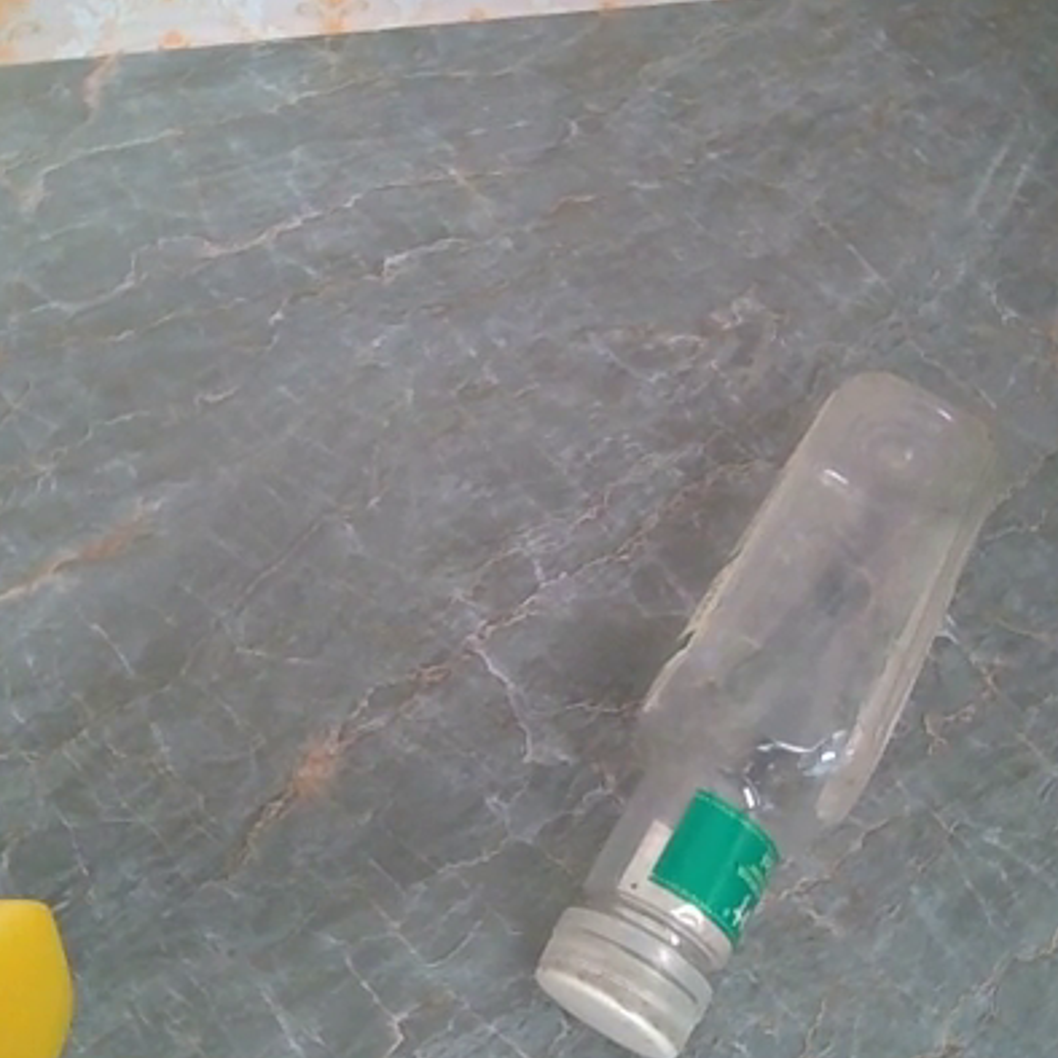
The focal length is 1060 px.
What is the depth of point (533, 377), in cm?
39.3
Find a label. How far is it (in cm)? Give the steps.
Position in the image: (715, 863)
Endpoints: (694, 904), (745, 815)
Span in pixels = √((745 − 694)² + (904 − 815)²) = 103 px
Real span ≈ 2.5 cm
Depth = focal length × real span / span in pixels = 1060 × 2.5 / 103 = 25.7 cm
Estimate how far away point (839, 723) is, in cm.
26.7
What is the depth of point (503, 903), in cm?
28.8
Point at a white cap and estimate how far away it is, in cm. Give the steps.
Position in the image: (616, 976)
Endpoints: (552, 937), (695, 1023)
Span in pixels = √((695 − 552)² + (1023 − 937)²) = 167 px
Real span ≈ 3.8 cm
Depth = focal length × real span / span in pixels = 1060 × 3.8 / 167 = 24.1 cm
